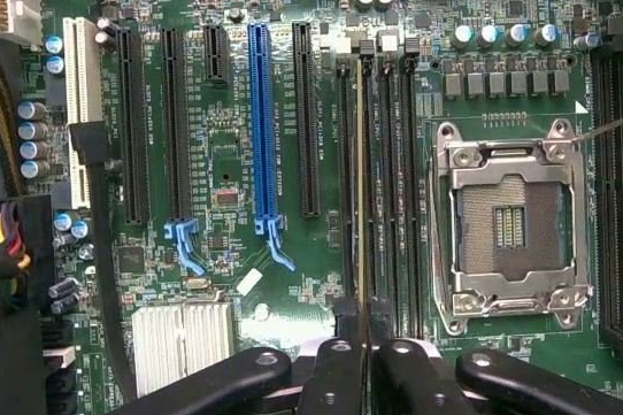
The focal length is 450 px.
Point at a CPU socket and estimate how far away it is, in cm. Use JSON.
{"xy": [507, 199], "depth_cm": 21.8}
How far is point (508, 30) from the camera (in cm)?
21.6
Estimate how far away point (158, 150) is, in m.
0.22
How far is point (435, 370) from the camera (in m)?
0.10
